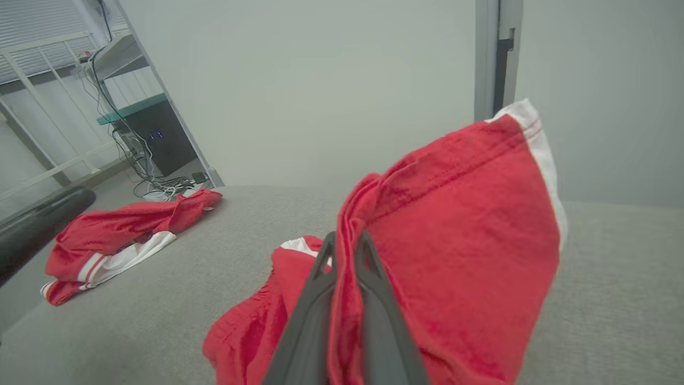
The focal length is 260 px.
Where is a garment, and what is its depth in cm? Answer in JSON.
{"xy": [108, 239], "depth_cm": 34.8}
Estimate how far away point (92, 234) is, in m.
0.342
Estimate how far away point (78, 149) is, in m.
2.036
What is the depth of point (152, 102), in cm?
179.5
